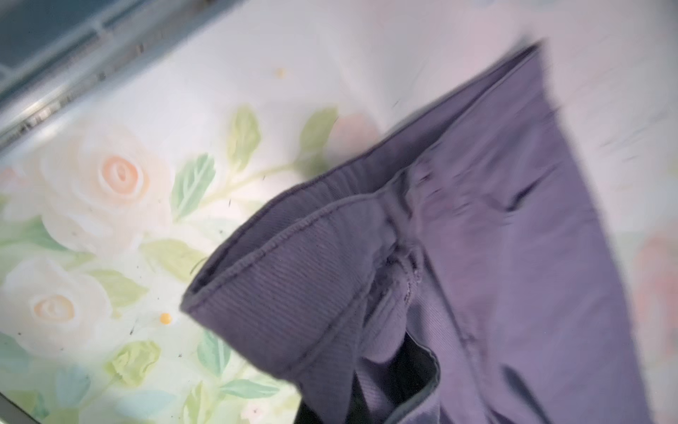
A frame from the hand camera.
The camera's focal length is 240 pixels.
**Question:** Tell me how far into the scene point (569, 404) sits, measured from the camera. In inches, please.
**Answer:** Maybe 11.0 inches.

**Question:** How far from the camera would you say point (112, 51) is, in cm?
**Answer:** Somewhere near 15.1 centimetres.

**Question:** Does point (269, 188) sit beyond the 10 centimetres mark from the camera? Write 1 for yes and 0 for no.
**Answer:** 1

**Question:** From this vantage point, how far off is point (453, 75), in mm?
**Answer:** Estimated at 199 millimetres.

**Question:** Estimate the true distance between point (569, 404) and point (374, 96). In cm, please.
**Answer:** 39.5 centimetres or so.

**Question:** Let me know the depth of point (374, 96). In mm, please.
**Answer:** Looks like 189 millimetres.

